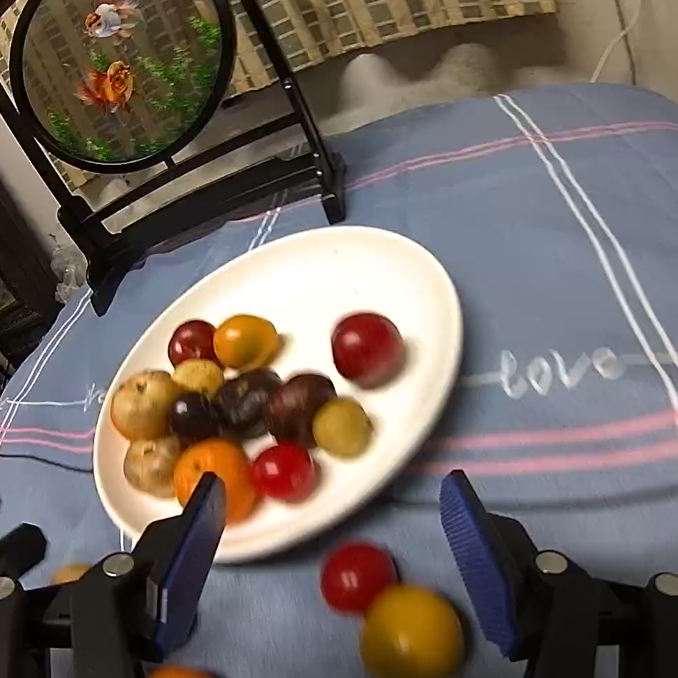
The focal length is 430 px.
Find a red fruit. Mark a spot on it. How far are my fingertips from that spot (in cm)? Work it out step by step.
Where the fingertips would meet: at (339, 489), depth ≈ 12.9 cm
Red fruit: at (366, 341), depth ≈ 21.6 cm
Forward = object depth - fingertip depth = 21.6 - 12.9 = 8.7 cm
Right of the fingertips ≈ 1.5 cm
Down from the fingertips ≈ -5.1 cm
Straight-line distance = √(forward² + right² + down²) = √(8.7² + 1.5² + (-5.1)²) = 10.2 cm
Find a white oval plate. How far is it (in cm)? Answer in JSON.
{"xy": [308, 278], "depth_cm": 32.4}
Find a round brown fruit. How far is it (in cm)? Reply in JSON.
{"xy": [141, 401], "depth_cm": 22.2}
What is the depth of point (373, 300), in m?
0.29
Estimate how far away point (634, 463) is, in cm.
15.1
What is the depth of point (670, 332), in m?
0.18
